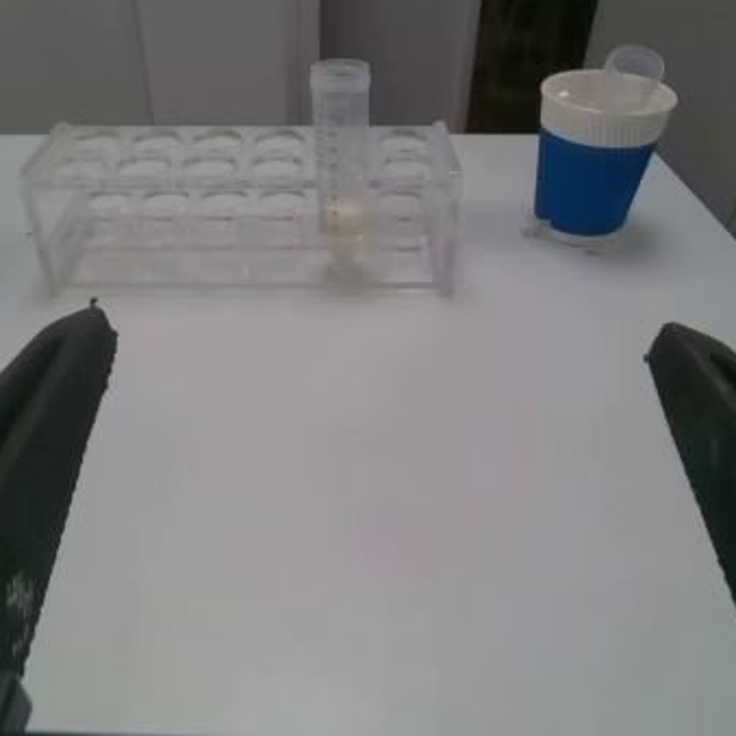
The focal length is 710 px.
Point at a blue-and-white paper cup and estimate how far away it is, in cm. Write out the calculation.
Position in the image: (595, 142)
Opposite edges: (600, 237), (610, 74)
Size in pixels = sqrt((610 - 600)^2 + (237 - 74)^2) = 163 px
Real size: about 10.0 cm
Depth = focal length * real size / size in pixels = 710 * 10.0 / 163 = 43.6 cm
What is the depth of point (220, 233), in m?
0.42
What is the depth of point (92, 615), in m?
0.25
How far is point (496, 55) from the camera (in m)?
2.78
